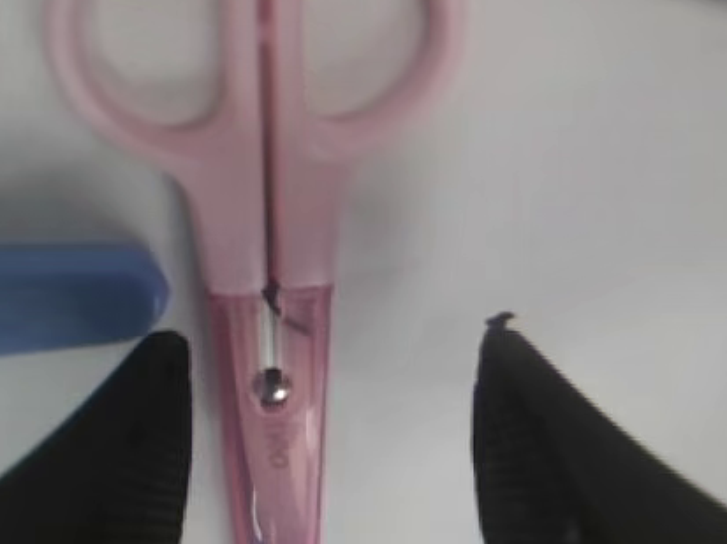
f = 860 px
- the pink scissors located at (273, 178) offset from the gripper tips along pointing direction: 1.3 centimetres
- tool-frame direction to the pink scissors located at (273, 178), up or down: up
